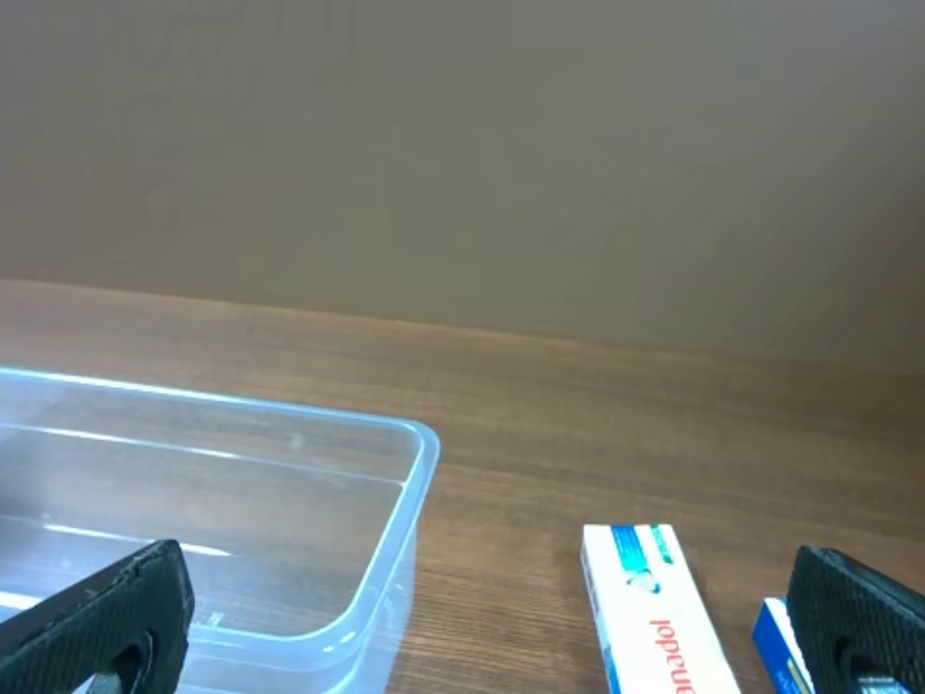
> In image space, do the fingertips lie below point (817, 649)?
No.
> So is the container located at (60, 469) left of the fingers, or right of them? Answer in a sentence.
To bring the tool in line with the container located at (60, 469), nudge it left.
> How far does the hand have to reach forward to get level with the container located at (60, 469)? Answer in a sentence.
Along where the gripper points, the separation between its tips and the container located at (60, 469) is 7.8 inches.
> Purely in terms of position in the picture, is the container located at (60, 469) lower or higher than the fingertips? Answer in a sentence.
The container located at (60, 469) is higher in the picture.
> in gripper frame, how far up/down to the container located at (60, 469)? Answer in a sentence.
The TCP, moving up or down in the gripper's own frame to center on the container located at (60, 469), needs to go 5.0 inches down.
